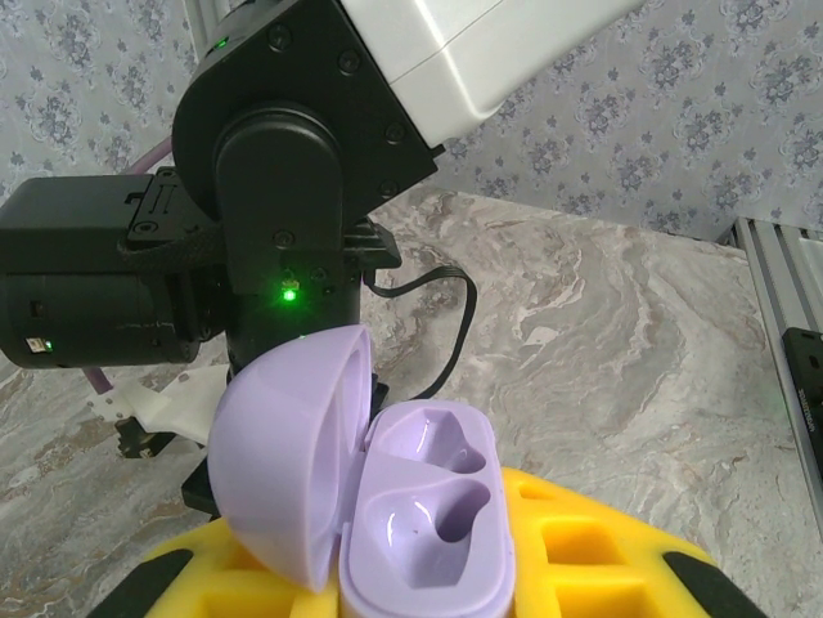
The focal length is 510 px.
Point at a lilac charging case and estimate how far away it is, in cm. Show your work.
Location: (404, 495)
Opposite edges: (210, 471), (500, 471)
Size in the image = 500 - 210 = 290 px
Actual size ≈ 3.7 cm
Depth = focal length · actual size / size in the image = 510 · 3.7 / 290 = 6.5 cm
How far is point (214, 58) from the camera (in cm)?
12.6
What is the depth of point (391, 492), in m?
0.06
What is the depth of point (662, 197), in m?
0.64
